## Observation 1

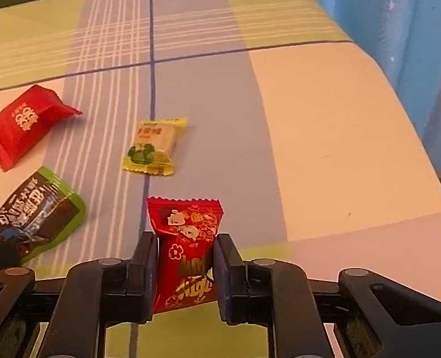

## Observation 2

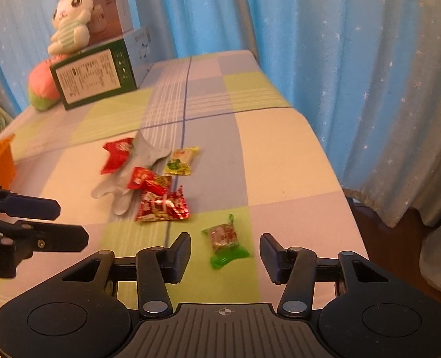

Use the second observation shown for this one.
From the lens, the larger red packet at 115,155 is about 28.3 centimetres away.
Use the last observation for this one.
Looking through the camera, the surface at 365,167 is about 91.6 centimetres away.
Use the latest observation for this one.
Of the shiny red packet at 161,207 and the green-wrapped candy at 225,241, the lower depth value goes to the green-wrapped candy.
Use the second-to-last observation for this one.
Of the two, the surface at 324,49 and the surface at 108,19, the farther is the surface at 108,19.
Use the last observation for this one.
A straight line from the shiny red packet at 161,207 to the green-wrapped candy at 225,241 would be 7.3 centimetres long.
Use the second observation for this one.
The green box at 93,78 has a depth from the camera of 44.4 centimetres.
